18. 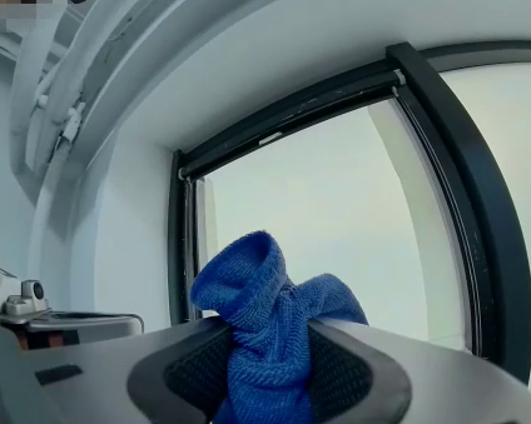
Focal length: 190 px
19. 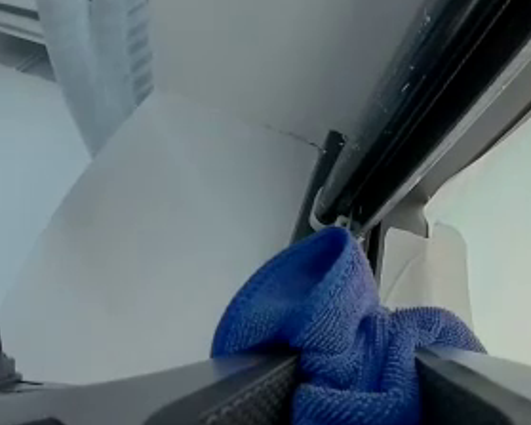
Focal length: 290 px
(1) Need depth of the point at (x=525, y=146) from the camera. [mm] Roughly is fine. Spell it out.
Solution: One hundred forty millimetres
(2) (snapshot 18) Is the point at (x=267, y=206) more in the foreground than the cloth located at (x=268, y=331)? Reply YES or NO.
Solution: NO
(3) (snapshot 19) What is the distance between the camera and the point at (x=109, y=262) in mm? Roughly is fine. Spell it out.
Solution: Two hundred eighty-seven millimetres
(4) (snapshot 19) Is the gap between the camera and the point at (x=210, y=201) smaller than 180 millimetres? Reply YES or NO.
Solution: NO
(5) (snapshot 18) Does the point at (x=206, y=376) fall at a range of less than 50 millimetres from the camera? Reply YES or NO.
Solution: NO
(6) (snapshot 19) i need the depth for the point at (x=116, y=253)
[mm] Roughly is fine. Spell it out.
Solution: Two hundred ninety-one millimetres
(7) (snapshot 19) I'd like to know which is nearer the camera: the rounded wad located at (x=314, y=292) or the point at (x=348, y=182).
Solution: The rounded wad located at (x=314, y=292)
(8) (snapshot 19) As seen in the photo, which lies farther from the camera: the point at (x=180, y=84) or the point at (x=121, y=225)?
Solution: The point at (x=180, y=84)
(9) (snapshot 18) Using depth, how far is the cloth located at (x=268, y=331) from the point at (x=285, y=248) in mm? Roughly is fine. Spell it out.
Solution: Four hundred ninety-three millimetres
